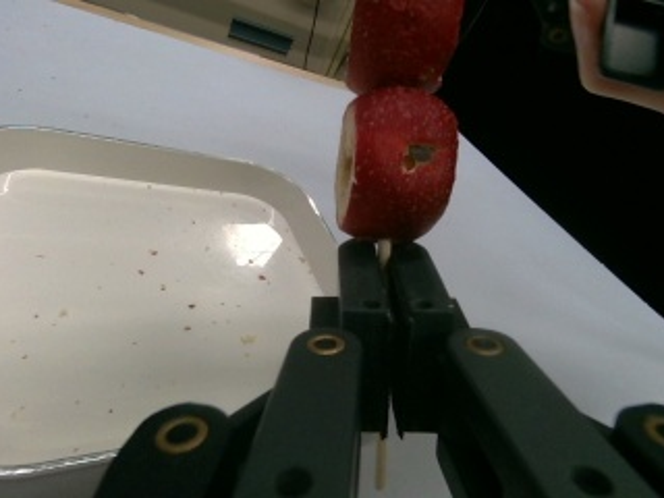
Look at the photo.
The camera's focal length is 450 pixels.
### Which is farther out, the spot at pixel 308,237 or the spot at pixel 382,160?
The spot at pixel 308,237

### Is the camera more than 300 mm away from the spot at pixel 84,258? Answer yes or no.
No

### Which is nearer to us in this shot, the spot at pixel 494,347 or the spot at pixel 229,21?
The spot at pixel 494,347

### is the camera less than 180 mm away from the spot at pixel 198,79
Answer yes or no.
No

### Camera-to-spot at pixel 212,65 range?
390 mm

